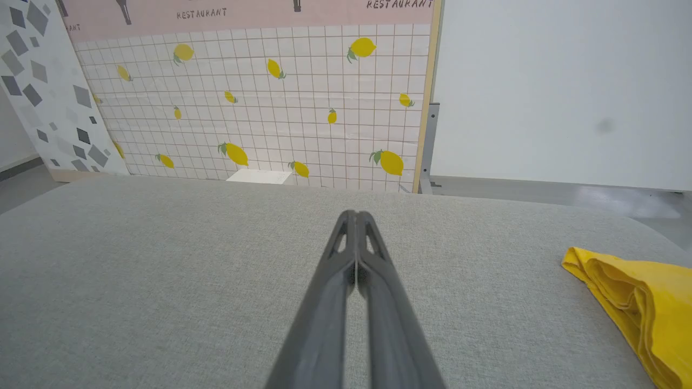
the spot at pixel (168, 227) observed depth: 0.353 m.
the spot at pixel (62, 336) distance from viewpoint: 0.221 m.
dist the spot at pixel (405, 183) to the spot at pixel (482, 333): 0.750 m.
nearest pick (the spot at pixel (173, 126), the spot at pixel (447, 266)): The spot at pixel (447, 266).
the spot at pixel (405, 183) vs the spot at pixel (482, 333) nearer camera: The spot at pixel (482, 333).
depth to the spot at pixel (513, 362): 0.196 m.
